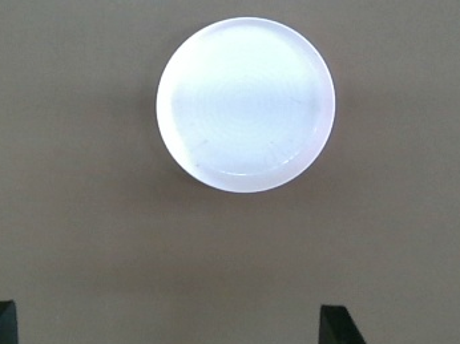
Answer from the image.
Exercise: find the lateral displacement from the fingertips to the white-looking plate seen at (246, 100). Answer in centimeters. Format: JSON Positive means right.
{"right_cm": 5.7}
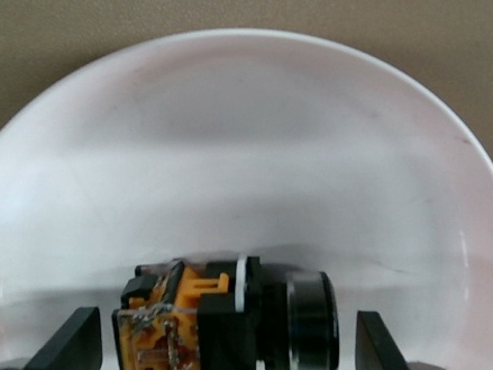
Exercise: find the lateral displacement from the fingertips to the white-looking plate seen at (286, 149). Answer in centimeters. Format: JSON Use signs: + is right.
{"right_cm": 1.9}
